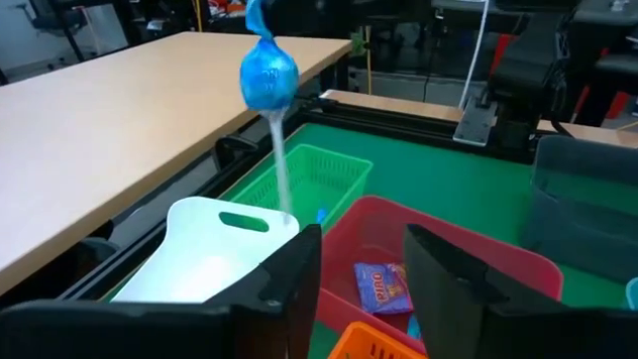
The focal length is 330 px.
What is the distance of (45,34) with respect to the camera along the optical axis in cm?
336.4

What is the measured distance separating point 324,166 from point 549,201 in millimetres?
258

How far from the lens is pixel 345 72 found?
230.1 cm

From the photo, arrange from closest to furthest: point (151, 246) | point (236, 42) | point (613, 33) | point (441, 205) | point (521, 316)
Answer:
point (521, 316) → point (151, 246) → point (441, 205) → point (613, 33) → point (236, 42)

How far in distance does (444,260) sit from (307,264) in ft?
0.105

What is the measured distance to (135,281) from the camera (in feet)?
0.935

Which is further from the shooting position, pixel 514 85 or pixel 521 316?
pixel 514 85

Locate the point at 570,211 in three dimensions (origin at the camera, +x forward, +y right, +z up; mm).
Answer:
(399, 312, -39)

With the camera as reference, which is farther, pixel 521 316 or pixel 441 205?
pixel 441 205

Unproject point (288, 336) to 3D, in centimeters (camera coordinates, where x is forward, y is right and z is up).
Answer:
(6.1, -0.6, -3.0)

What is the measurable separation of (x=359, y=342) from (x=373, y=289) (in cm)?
8.1

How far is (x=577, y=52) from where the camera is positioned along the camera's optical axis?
0.688 meters

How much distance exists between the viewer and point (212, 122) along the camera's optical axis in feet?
2.003

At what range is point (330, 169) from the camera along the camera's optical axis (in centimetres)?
44.6

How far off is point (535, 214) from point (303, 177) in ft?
0.924

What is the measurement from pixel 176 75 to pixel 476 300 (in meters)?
0.944

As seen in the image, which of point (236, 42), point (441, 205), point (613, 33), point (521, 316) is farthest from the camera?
point (236, 42)

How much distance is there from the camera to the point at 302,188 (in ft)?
1.514

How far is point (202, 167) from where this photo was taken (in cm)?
57.5

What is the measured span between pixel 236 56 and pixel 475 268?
1012mm

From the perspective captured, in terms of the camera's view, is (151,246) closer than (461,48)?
Yes

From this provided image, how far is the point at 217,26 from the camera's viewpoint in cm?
202.1

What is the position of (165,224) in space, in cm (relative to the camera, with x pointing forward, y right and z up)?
(40.1, -18.9, -5.5)
